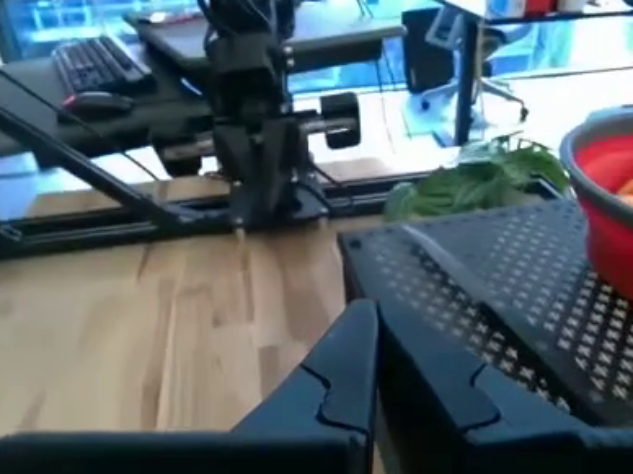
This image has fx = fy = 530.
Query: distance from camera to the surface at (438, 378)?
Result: I'd estimate 7.0 cm.
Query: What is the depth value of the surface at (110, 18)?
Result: 334.6 cm, roughly.
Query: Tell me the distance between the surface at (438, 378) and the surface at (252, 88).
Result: About 41.2 cm.
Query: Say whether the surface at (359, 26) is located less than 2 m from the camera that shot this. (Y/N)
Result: Y
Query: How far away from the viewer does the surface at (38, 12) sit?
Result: Somewhere near 326.1 cm.
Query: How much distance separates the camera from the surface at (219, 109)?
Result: Around 46.1 cm.
